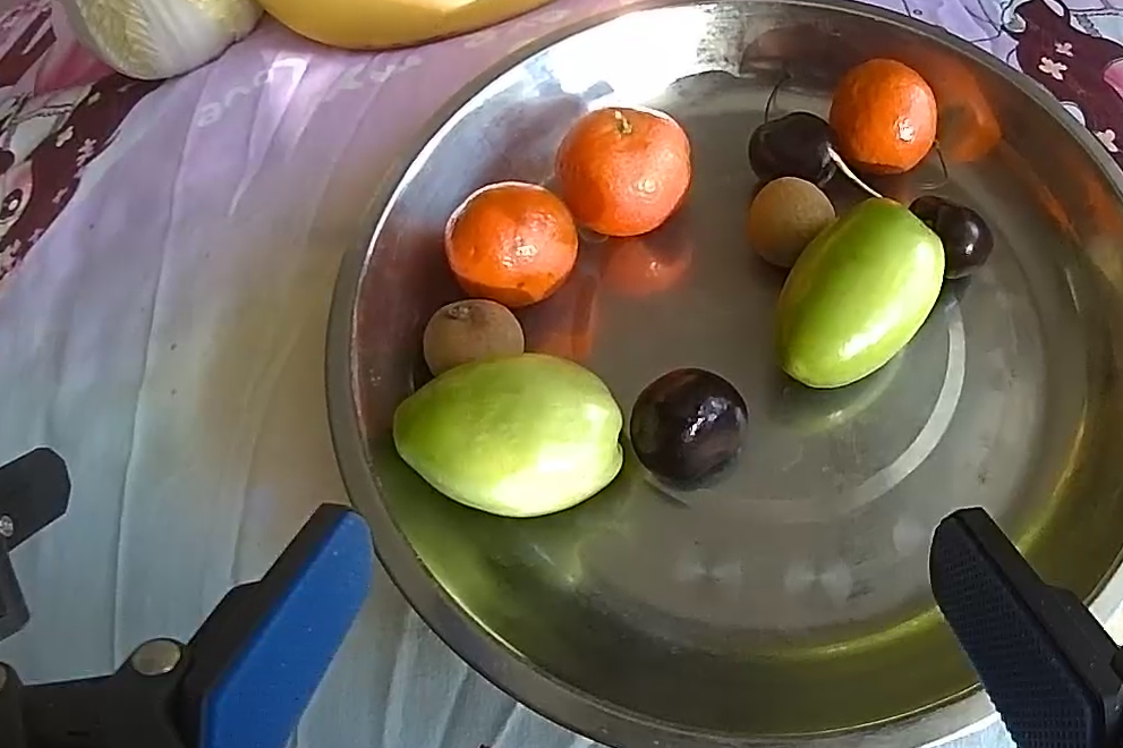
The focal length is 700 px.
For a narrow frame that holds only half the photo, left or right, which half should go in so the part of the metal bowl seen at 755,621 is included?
right
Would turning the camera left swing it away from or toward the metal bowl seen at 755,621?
away from
